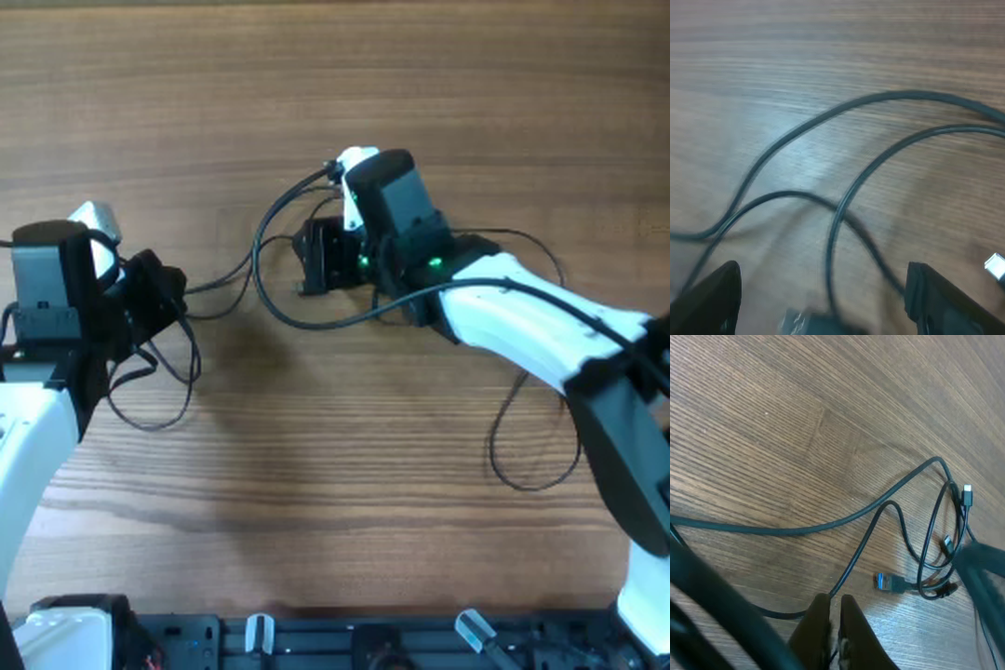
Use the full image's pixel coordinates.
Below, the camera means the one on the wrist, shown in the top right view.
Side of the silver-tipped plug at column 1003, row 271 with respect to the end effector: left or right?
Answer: Right
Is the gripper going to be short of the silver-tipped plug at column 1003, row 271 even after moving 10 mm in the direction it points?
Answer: Yes
